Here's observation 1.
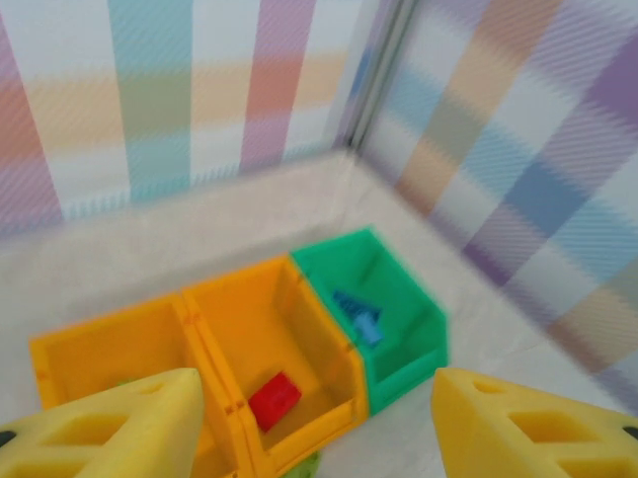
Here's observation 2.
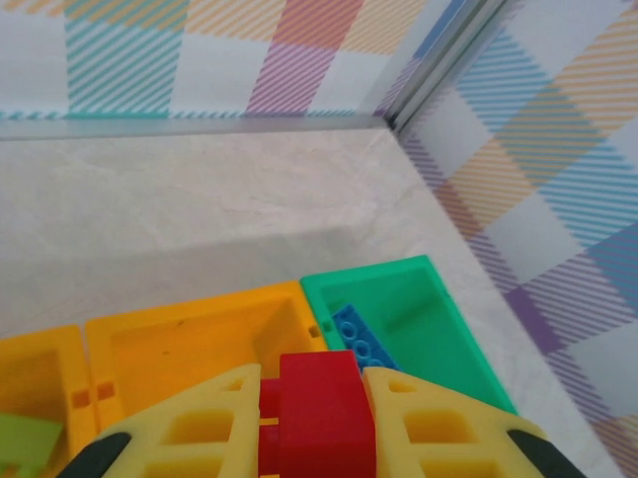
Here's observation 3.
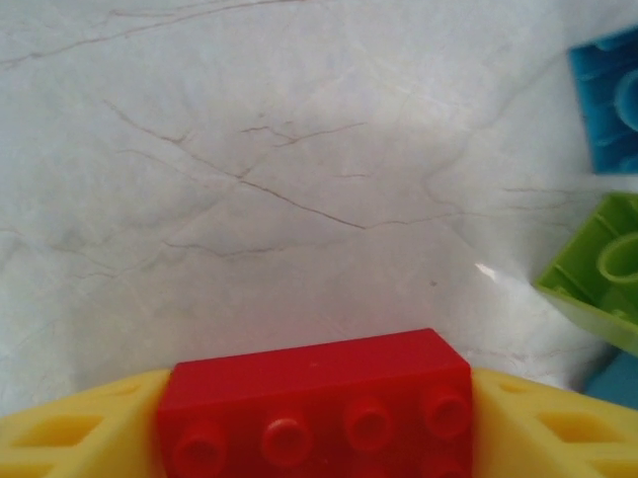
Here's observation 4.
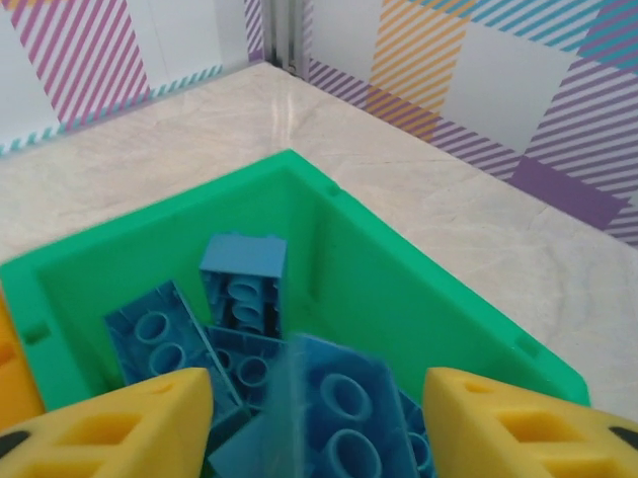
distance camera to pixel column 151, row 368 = 0.141 m.
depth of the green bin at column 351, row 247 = 0.161 m.
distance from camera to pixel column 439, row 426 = 0.084 m.
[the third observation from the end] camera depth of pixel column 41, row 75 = 0.307 m.
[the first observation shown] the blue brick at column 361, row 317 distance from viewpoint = 0.414 m.
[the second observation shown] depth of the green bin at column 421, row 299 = 0.316 m.
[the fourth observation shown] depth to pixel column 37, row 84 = 0.310 m.
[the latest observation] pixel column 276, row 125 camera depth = 0.339 m.
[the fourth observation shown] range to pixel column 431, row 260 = 0.140 m.
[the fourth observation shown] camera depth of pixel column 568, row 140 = 0.327 m.
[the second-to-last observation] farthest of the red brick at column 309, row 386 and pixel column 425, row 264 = Pixel column 425, row 264.
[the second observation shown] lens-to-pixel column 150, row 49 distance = 0.333 m.
